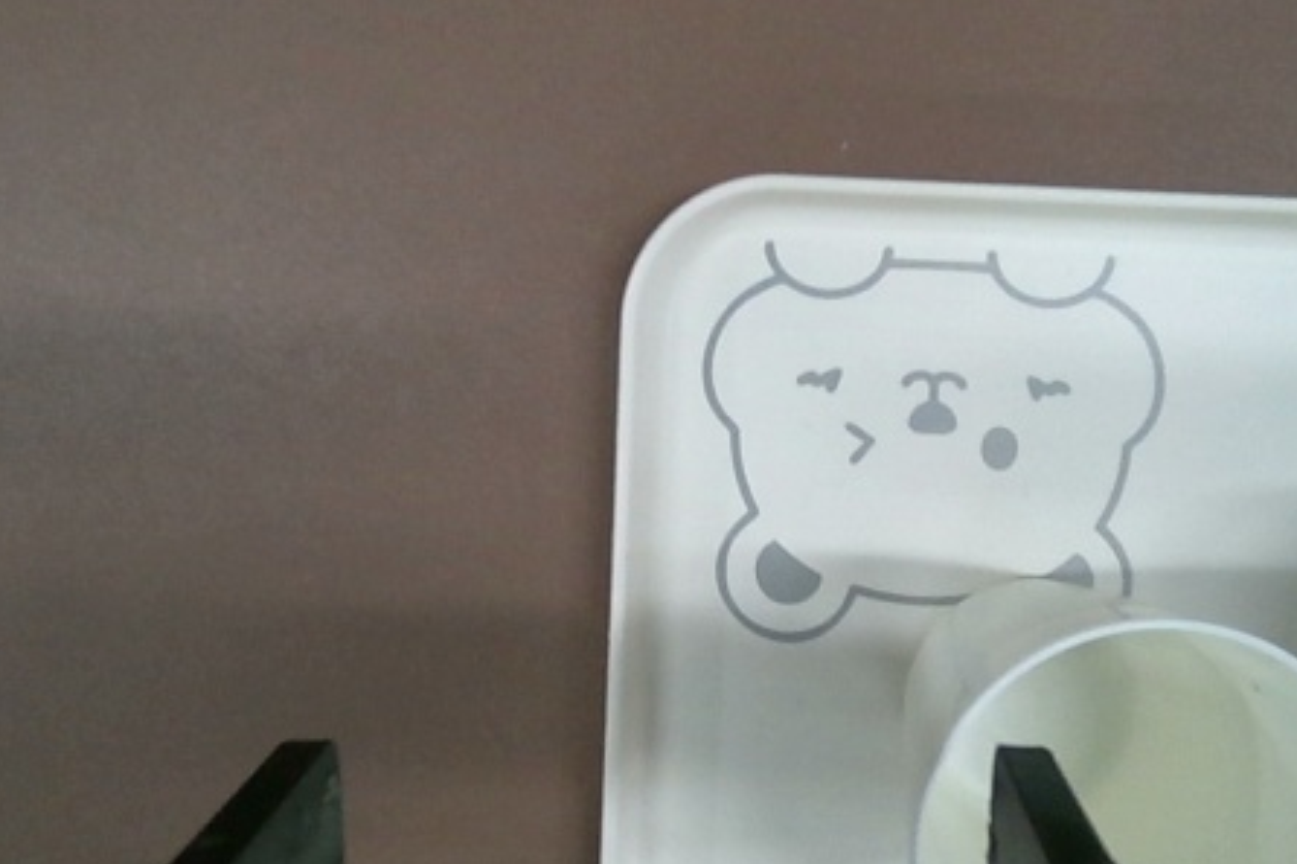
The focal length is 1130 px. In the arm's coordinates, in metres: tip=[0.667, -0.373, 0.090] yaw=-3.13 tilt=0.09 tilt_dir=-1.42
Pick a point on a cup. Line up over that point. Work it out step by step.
Cup: at (1222, 769)
Going straight down, the gripper lands at: (697, 657)
Error right in the picture ~ 0.106 m
Error up in the picture ~ -0.017 m
Picture right, in the arm's axes = (cos(yaw), sin(yaw)) = (cos(-3.13), sin(-3.13)) = (-1.000, -0.012)
Picture up, in the arm's axes = (-sin(yaw), cos(yaw)) = (0.012, -1.000)
Move = error right * picture right + error up * picture up = 0.106 * (-1.000, -0.012) + (-0.017) * (0.012, -1.000) = (-0.106, 0.016) m
New position = tip + move = (0.667, -0.373) + (-0.106, 0.016) = (0.561, -0.357) m
Length of the move = sqrt((-0.106)**2 + 0.016**2) = 0.107 m
Lined up before the move (within 0.02 m)? 0.107 >= 0.02, so no
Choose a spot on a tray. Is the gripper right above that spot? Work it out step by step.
Tray: at (1254, 414)
Going straight down, the gripper lands at: (697, 657)
Error right in the picture ~ 0.127 m
Error up in the picture ~ 0.053 m
Picture right, in the arm's axes = (cos(yaw), sin(yaw)) = (cos(-3.13), sin(-3.13)) = (-1.000, -0.012)
Picture up, in the arm's axes = (-sin(yaw), cos(yaw)) = (0.012, -1.000)
Move = error right * picture right + error up * picture up = 0.127 * (-1.000, -0.012) + 0.053 * (0.012, -1.000) = (-0.126, -0.055) m
New position = tip + move = (0.667, -0.373) + (-0.126, -0.055) = (0.541, -0.428) m
Length of the move = sqrt((-0.126)**2 + (-0.055)**2) = 0.137 m
Lined up (within 0.02 m)? 0.137 >= 0.02, so no
